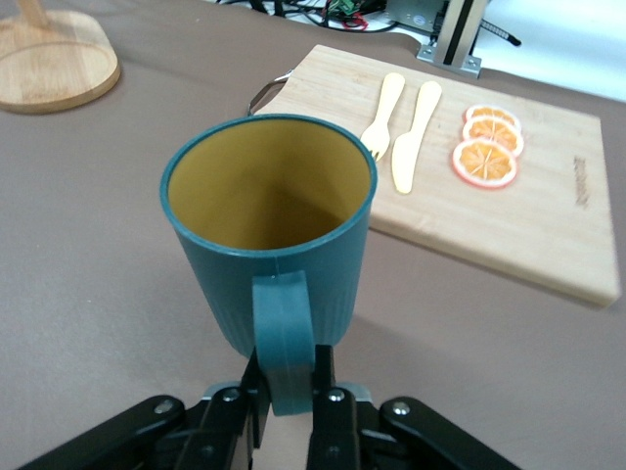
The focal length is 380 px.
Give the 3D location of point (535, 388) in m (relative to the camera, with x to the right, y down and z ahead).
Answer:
(0.140, 0.095, 0.240)

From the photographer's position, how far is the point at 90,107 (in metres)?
0.39

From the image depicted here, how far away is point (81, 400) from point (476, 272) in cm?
27.9

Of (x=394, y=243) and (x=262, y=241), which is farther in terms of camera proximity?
(x=394, y=243)

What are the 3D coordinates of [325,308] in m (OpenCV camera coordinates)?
(0.004, 0.028, 0.152)

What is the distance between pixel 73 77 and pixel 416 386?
0.45 meters

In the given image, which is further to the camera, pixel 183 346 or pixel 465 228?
pixel 465 228

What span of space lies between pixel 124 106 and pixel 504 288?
39.9 centimetres

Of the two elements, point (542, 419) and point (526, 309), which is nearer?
point (542, 419)

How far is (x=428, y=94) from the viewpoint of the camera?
0.40 metres

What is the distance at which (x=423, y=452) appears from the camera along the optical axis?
0.10 m

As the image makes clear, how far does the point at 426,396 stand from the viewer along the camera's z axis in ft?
0.77

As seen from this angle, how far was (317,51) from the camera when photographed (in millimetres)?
454

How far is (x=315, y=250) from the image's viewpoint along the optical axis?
0.12m

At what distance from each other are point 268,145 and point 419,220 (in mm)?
163

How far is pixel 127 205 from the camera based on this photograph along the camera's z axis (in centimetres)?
31.2

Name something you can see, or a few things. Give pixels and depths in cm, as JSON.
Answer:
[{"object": "cup", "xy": [269, 215], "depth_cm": 20.5}]

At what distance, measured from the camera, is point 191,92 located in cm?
41.5
